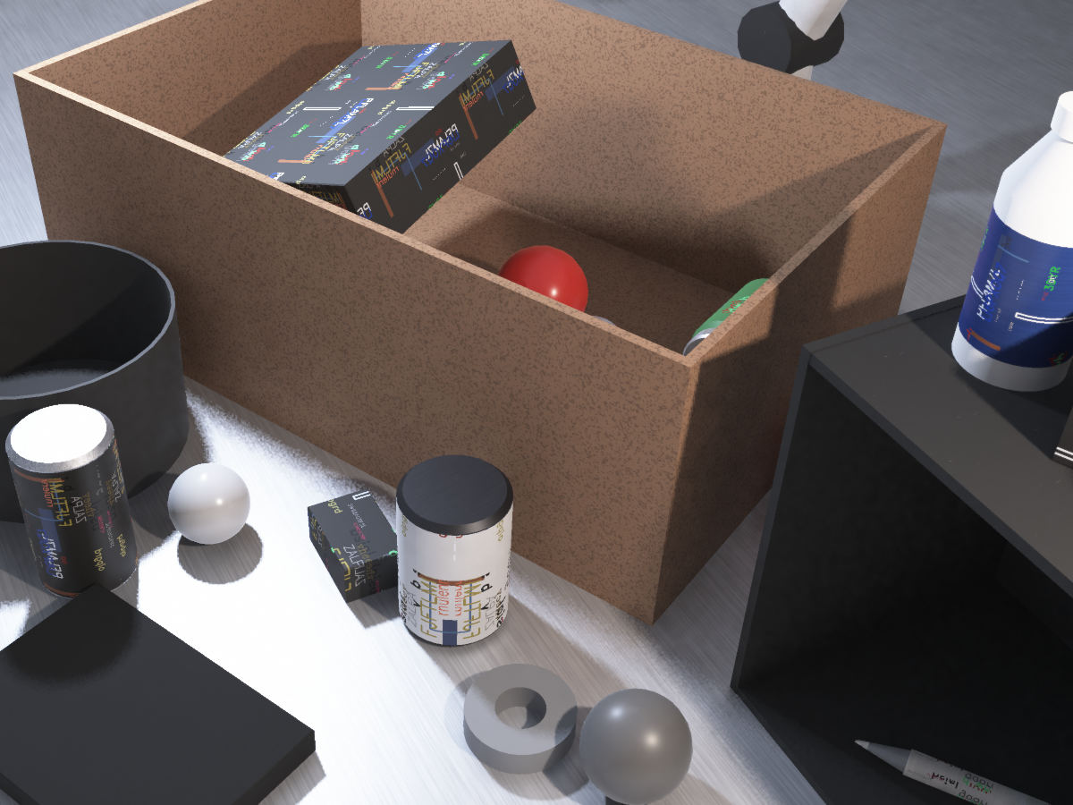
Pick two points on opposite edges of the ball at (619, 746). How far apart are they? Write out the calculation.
True size ≈ 6.5 cm
Endpoints: (579, 746), (692, 746)
Size in pixels = 692 − 579 = 113 px
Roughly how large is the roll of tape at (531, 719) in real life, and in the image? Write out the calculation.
True size ≈ 6.9 cm
Endpoints: (463, 719), (576, 719)
Size in pixels = 576 − 463 = 113 px
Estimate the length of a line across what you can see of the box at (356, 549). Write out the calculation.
True size ≈ 7.4 cm
Endpoints: (339, 497), (372, 594)
Size in pixels = √((372 − 339)² + (594 − 497)²) = 102 px
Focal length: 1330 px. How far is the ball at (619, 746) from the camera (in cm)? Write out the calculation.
Distance = focal length × true size / size in pixels = 1330 × 6.5 / 113 = 76.5 cm
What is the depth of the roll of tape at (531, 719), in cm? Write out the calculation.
Distance = focal length × true size / size in pixels = 1330 × 6.9 / 113 = 81.2 cm
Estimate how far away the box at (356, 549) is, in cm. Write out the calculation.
Distance = focal length × true size / size in pixels = 1330 × 7.4 / 102 = 96.5 cm
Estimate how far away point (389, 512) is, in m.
0.978
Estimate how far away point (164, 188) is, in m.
0.979
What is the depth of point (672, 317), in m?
1.186
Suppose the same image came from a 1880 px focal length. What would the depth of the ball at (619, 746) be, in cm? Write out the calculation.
Distance = focal length × true size / size in pixels = 1880 × 6.5 / 113 = 108.1 cm
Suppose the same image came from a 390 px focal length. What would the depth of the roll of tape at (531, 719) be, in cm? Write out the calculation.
Distance = focal length × true size / size in pixels = 390 × 6.9 / 113 = 23.8 cm
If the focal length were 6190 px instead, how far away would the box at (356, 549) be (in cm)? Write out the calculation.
Distance = focal length × true size / size in pixels = 6190 × 7.4 / 102 = 449.1 cm
